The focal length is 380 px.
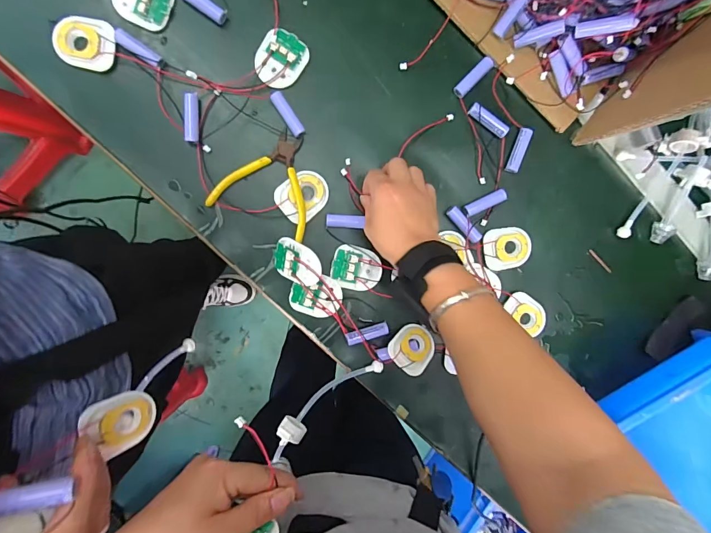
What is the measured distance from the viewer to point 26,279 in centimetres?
31.1

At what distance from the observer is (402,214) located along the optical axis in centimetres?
36.0

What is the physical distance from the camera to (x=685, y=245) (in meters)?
0.501

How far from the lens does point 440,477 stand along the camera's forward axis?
48.8cm

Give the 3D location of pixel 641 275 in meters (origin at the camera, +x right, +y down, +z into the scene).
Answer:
(0.367, 0.012, 0.494)

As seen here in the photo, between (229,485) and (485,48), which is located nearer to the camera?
(229,485)

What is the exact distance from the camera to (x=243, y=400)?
4.151 feet

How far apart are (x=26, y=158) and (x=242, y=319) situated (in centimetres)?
69.9

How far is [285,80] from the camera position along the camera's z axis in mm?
424

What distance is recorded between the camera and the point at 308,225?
0.434 meters

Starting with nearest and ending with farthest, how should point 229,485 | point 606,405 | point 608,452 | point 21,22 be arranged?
point 608,452
point 229,485
point 21,22
point 606,405

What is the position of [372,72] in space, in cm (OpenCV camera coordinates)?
(1.9, -21.8, 43.1)

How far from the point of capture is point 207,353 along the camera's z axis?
1.234 metres

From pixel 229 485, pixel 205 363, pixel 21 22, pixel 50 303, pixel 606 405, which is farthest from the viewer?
pixel 205 363

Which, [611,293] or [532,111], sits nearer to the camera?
[532,111]

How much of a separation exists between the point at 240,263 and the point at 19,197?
3.157 ft

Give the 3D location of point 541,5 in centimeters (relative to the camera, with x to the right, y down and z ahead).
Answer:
(19.8, -27.8, 41.0)

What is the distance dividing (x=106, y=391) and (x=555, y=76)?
55.6 cm

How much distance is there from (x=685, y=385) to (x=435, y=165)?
37.4cm

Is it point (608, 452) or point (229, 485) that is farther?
point (229, 485)

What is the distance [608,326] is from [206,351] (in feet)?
3.642

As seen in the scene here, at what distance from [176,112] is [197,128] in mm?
28

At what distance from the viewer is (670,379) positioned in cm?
44.9
